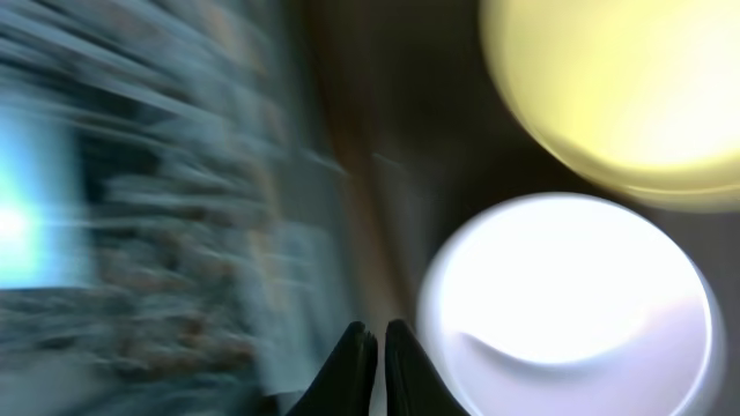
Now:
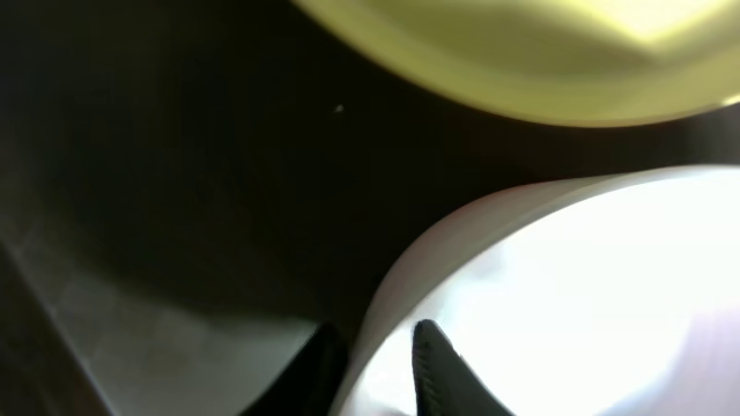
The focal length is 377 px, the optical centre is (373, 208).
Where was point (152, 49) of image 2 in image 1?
[478, 167]
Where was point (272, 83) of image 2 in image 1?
[525, 182]
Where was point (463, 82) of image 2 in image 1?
[615, 184]
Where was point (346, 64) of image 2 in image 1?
[559, 175]
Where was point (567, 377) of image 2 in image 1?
[685, 352]
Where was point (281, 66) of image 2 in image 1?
[530, 175]
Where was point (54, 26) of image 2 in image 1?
[444, 158]
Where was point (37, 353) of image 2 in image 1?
[403, 290]
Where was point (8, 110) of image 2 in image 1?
[419, 187]
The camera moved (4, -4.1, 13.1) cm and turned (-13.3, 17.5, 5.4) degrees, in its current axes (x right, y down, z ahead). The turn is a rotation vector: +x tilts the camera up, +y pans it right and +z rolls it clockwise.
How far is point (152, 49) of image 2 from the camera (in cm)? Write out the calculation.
In image 1: (478, 167)
Lens distortion: small
Without the rotation = (478, 167) rotated by (13.3, -17.5, -5.4) degrees = (354, 72)
Parallax in x = 354 - 152 = 202 px
Pixels from centre = 354 - 373 = -19 px
Depth = (focal length * move right - pixels from centre * move ahead) / parallax = (377 * 4 - (-19) * 13.1) / 202 = (1508 - (-248.9)) / 202 = 1756.9 / 202 = 8.7 cm
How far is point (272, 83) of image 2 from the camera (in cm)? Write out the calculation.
In image 1: (525, 182)
Lens distortion: small
Without the rotation = (525, 182) rotated by (13.3, -17.5, -5.4) degrees = (399, 87)
Parallax in x = 399 - 272 = 127 px
Pixels from centre = 399 - 373 = 26 px
Depth = (focal length * move right - pixels from centre * move ahead) / parallax = (377 * 4 - 26 * 13.1) / 127 = (1508 - 340.6) / 127 = 1167.4 / 127 = 9.2 cm
